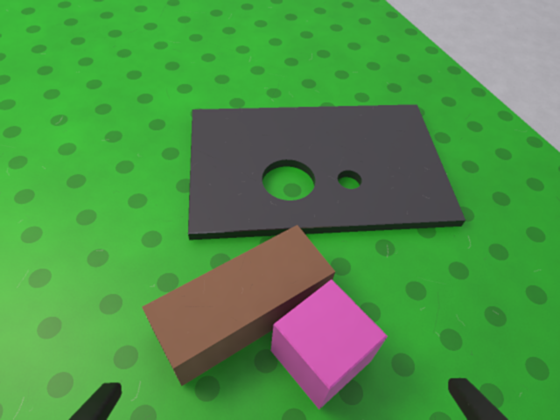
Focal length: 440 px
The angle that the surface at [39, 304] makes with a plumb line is 90 deg.
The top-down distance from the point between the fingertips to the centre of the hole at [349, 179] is 7 in.
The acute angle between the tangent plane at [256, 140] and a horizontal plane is 0 deg.
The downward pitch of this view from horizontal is 53 deg.
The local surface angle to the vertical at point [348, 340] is 90 deg.
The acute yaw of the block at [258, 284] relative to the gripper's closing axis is 33 deg.
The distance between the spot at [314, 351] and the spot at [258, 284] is 2 in.
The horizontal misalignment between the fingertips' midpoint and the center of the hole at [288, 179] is 7 in.
